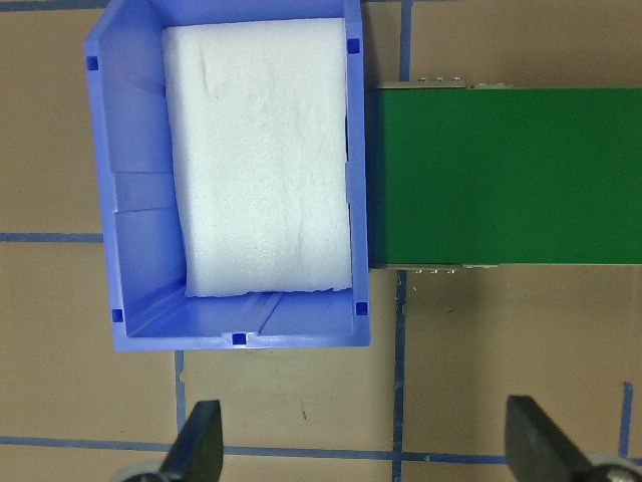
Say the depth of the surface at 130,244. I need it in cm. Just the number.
37.3
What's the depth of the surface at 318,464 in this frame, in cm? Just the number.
51.5
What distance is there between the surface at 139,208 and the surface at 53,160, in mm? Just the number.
173
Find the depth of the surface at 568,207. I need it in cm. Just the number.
39.8
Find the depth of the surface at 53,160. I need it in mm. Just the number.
487
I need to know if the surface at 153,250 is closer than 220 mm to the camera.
no
